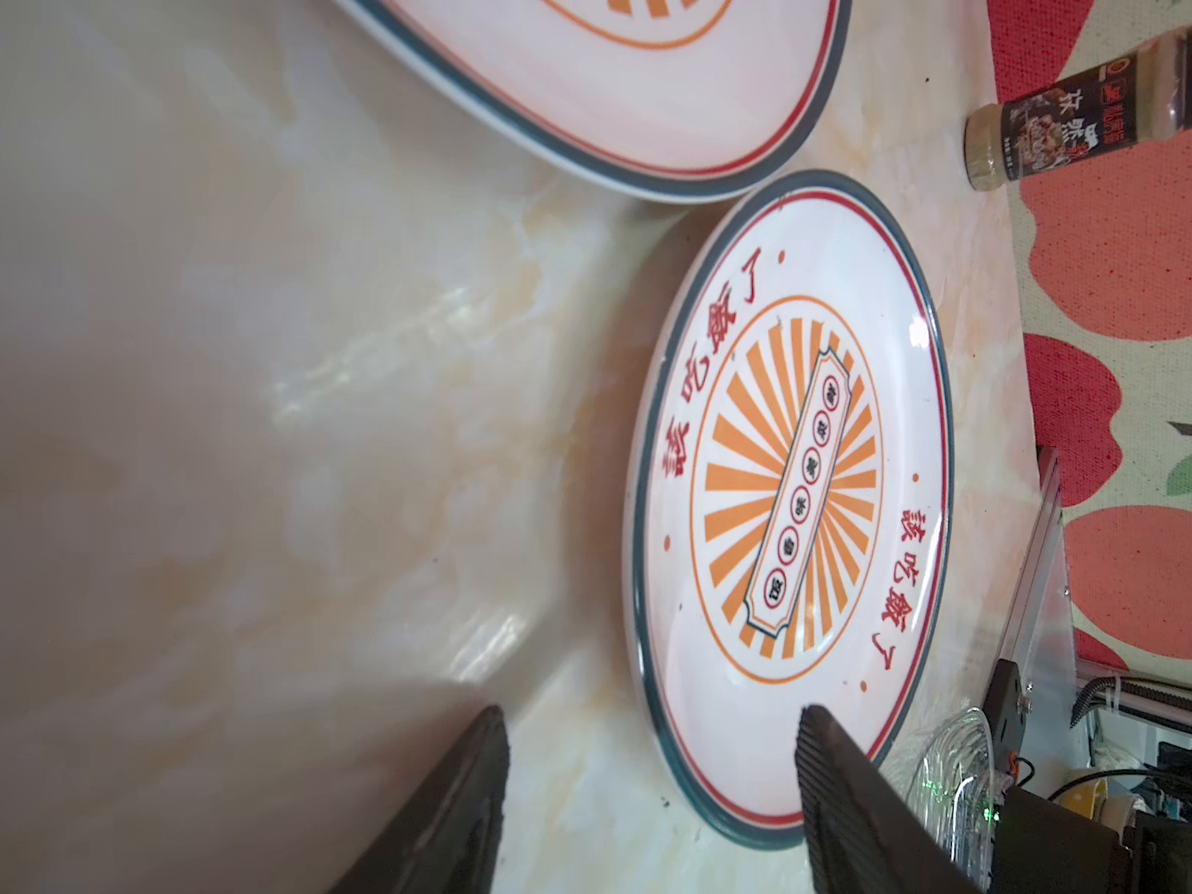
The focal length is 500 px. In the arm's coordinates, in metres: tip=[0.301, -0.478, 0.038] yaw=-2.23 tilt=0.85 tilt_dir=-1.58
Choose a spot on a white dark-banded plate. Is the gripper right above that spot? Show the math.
White dark-banded plate: pixel (788, 492)
Where the gripper would land: (579, 687)
Offset right in the image ≈ 0.072 m
Offset up in the image ≈ 0.037 m
Image right, in the arm's axes = (cos(yaw), sin(yaw)) = (cos(-2.23), sin(-2.23)) = (-0.612, -0.790)
Image up, in the arm's axes = (-sin(yaw), cos(yaw)) = (0.790, -0.612)
Move = offset right × image right + offset up × image up = 0.072 × (-0.612, -0.790) + 0.037 × (0.790, -0.612) = (-0.015, -0.080) m
Goal = tip + move = (0.301, -0.478) + (-0.015, -0.080) = (0.286, -0.558) m
Distance to move = √((-0.015)² + (-0.080)²) = 0.081 m
Lined up (within 0.02 m)? 0.081 ≥ 0.02, so no
